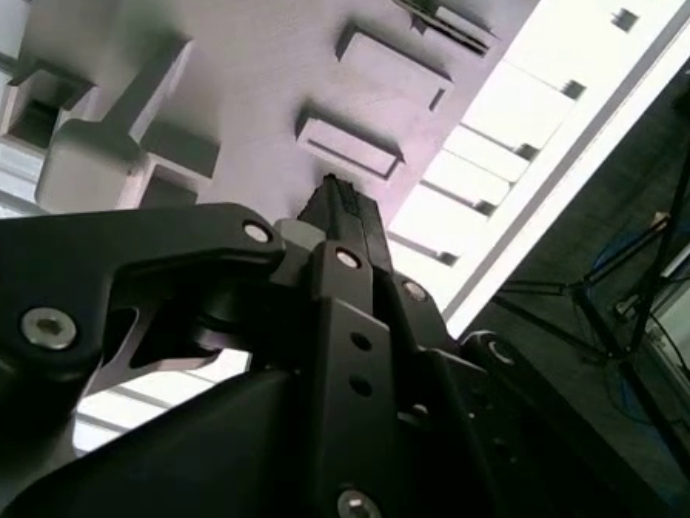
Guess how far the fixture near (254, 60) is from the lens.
Around 302 mm
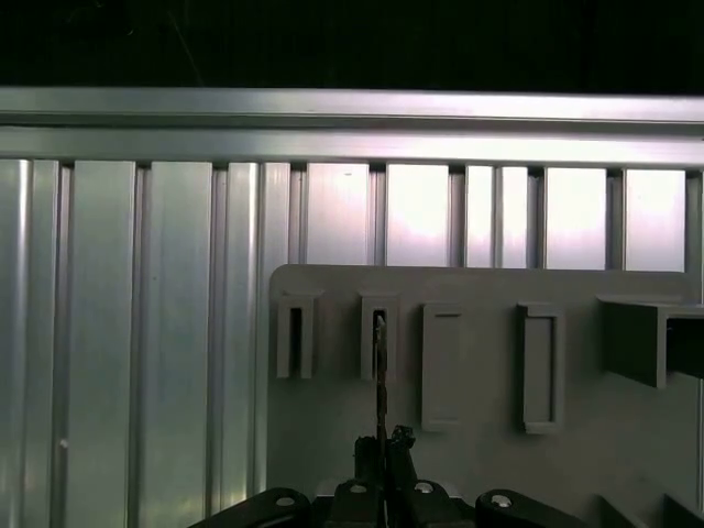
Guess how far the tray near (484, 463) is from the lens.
Around 211 mm
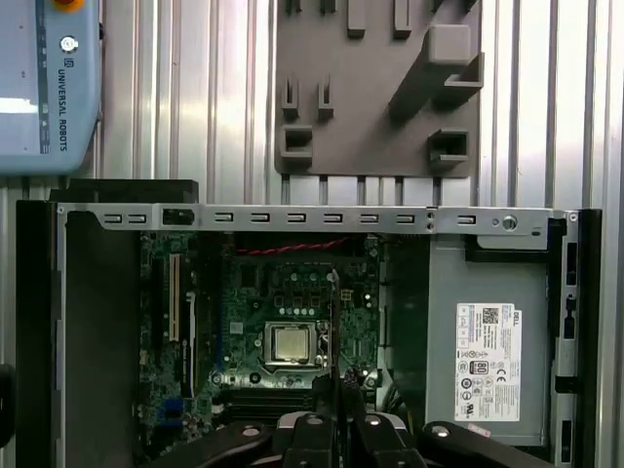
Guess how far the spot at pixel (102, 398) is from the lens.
Around 308 mm
